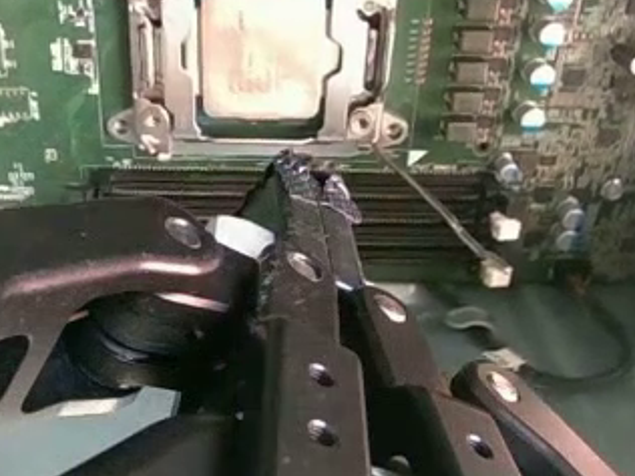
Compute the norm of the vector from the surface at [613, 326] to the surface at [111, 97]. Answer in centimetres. 19.1 cm.
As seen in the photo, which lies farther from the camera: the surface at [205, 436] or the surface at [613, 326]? The surface at [613, 326].
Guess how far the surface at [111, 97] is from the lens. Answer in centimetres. 26.4 cm.
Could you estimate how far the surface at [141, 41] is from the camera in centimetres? 25.0 cm.
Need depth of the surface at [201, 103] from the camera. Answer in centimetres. 26.1 cm.
